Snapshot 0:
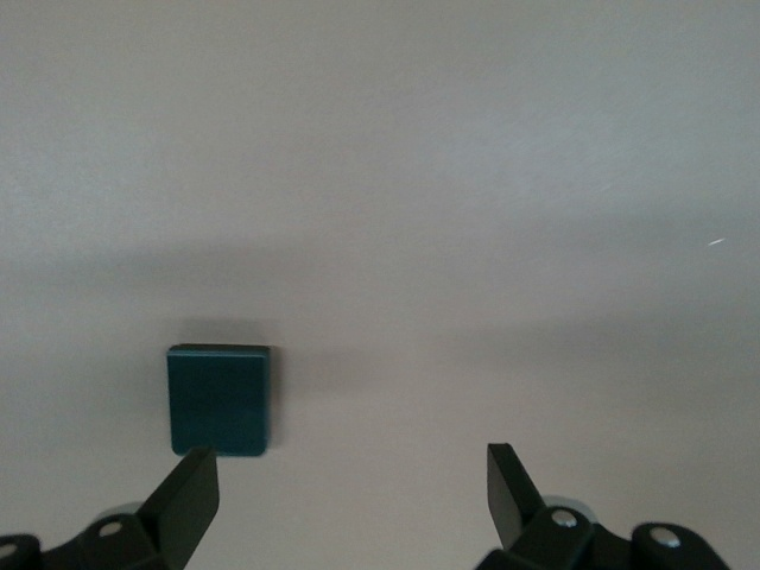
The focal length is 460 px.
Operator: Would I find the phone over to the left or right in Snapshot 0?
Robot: Left
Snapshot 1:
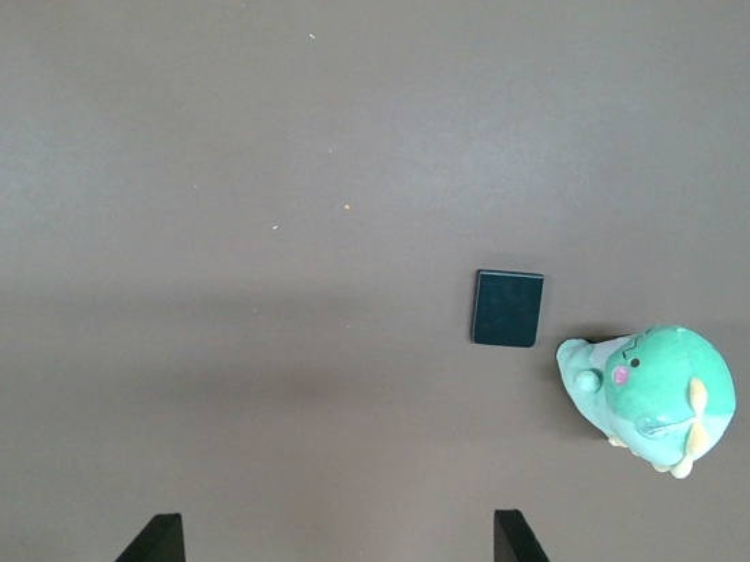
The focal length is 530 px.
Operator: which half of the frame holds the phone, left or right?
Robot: Right
